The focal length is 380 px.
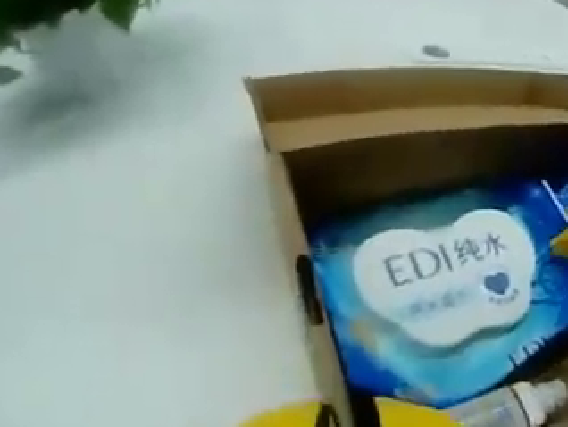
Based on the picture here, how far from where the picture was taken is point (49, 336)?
8.62 inches

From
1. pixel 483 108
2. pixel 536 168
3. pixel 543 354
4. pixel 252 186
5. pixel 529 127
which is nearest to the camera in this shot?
pixel 543 354

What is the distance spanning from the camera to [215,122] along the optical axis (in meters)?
0.363

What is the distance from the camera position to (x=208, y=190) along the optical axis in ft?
0.975

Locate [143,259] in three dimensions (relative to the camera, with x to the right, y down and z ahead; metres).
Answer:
(-0.101, 0.031, 0.256)

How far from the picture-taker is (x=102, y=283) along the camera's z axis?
0.245m

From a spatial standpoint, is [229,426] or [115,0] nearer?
[229,426]

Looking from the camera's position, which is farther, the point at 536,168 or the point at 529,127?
the point at 536,168

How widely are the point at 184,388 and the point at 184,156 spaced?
0.671 ft

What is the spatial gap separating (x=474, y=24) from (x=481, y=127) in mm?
523

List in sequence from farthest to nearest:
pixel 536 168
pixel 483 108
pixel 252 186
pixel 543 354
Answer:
pixel 483 108 → pixel 252 186 → pixel 536 168 → pixel 543 354

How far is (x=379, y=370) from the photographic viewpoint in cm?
15.8

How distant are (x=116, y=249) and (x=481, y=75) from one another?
0.362m

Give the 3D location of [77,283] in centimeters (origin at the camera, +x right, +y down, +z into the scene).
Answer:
(-15.5, 4.8, 24.7)

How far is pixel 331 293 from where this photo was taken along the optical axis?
18.5 cm

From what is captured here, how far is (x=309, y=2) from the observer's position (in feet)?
2.084

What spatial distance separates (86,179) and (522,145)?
359 millimetres

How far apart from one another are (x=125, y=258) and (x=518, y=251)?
0.262m

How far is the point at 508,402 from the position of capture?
13.7 centimetres

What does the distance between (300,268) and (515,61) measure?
0.510 meters

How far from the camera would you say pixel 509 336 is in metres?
0.163

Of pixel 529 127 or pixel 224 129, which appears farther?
pixel 224 129

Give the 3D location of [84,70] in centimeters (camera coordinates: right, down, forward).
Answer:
(-26.7, -18.6, 42.1)
